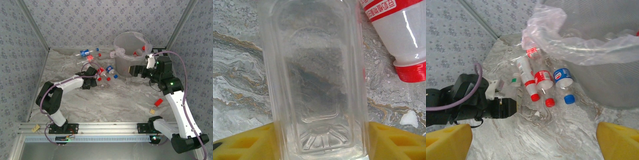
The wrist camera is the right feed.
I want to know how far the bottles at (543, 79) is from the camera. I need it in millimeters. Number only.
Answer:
449
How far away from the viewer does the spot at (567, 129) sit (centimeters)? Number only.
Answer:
38.8
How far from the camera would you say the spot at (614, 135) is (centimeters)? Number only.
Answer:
7.5
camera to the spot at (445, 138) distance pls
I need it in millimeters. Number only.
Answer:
69
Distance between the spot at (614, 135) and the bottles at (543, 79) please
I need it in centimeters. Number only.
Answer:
37.6
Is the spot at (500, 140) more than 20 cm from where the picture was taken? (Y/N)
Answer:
Y
